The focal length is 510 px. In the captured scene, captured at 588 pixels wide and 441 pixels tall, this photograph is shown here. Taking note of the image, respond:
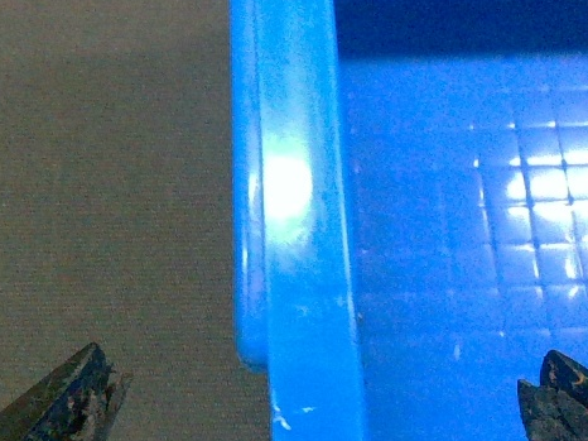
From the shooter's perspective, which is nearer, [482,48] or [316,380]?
[316,380]

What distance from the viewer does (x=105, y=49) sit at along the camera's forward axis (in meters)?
0.293

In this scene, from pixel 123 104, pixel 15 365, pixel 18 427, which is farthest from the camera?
pixel 123 104

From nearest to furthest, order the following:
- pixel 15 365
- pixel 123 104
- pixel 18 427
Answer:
pixel 18 427 < pixel 15 365 < pixel 123 104

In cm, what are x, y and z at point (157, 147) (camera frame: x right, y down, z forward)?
(-7.2, -3.8, 27.0)

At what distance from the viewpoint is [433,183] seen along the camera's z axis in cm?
25.7

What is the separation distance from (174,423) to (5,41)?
23.4cm

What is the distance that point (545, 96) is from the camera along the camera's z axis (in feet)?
0.915

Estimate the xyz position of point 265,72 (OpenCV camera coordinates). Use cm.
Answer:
(-0.5, -2.4, 8.5)

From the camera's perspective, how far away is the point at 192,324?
0.786 ft

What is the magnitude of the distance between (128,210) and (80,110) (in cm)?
6.6

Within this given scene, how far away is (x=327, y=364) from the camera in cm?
7.5

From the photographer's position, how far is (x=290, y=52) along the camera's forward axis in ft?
0.284

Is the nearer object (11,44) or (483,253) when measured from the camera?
(483,253)

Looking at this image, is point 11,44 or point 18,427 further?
point 11,44

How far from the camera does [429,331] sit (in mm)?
237

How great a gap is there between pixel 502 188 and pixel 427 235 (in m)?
0.049

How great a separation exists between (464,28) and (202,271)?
19.5 cm

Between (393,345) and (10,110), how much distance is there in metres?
0.236

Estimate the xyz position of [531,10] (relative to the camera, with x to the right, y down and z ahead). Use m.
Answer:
(0.132, -0.116, 0.294)

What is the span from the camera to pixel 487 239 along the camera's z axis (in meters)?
0.251

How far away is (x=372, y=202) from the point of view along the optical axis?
254 mm

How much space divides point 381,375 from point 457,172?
0.109 m
